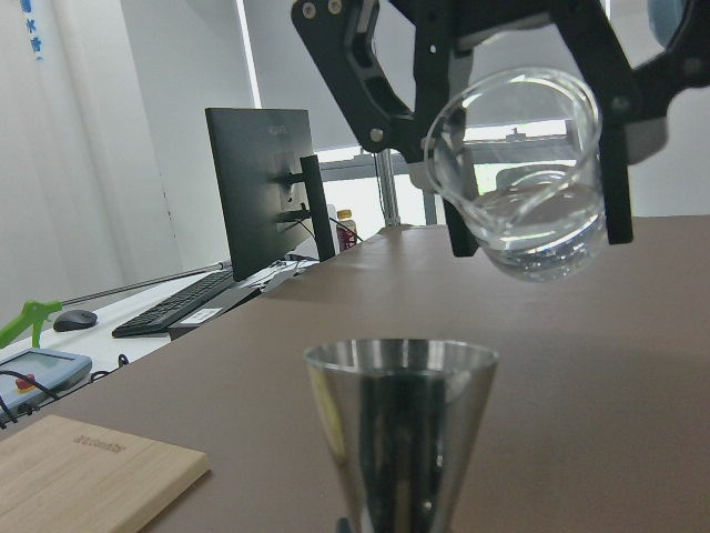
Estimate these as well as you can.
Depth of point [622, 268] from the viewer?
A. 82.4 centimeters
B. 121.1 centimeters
A
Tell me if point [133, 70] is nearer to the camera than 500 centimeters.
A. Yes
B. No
A
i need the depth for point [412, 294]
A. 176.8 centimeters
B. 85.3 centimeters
B
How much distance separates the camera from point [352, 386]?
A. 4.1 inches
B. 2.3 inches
A
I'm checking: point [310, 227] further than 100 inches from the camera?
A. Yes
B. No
B
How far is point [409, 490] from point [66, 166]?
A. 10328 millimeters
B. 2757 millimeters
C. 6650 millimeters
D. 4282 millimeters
B
